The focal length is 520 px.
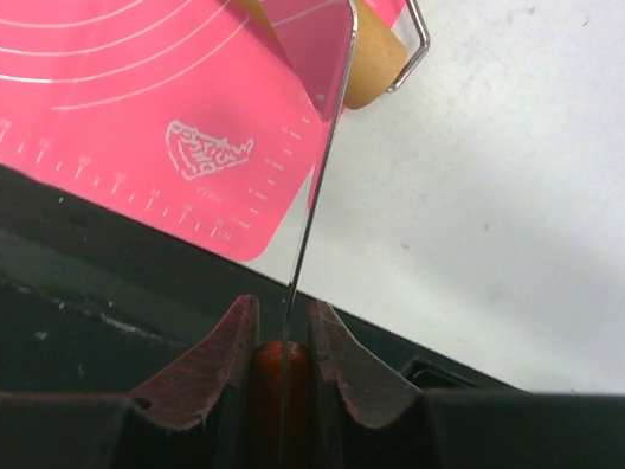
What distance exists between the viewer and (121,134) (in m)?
0.258

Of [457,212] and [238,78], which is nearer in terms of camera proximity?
[238,78]

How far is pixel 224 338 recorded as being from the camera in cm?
10.6

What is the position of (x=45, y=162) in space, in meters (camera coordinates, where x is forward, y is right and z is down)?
(0.252, -0.134, -0.036)

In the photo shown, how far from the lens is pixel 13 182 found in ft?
0.829

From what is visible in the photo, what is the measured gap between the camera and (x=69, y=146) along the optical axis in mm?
252

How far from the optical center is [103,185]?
0.265m

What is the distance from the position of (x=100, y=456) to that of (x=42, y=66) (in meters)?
0.252

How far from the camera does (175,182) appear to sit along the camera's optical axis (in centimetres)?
27.5

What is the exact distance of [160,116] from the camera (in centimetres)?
26.0

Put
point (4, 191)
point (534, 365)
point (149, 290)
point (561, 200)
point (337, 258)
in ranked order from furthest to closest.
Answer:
point (534, 365), point (561, 200), point (337, 258), point (149, 290), point (4, 191)

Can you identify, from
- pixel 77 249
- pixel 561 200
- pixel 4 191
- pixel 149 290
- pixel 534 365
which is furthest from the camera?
pixel 534 365

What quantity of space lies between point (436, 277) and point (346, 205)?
88 mm

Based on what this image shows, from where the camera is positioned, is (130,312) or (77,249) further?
(130,312)

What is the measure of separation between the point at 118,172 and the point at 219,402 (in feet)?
0.719

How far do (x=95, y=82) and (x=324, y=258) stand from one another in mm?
162

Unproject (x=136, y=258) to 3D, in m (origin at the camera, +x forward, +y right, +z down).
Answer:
(0.286, -0.099, 0.014)

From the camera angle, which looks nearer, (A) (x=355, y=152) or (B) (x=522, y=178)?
(A) (x=355, y=152)

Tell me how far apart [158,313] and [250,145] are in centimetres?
11.4

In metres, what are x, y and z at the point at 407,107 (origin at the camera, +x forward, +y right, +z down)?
(0.295, 0.054, -0.072)

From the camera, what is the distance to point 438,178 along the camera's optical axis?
319 millimetres

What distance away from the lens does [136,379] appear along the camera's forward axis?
31.4 centimetres

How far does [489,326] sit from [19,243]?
314 mm
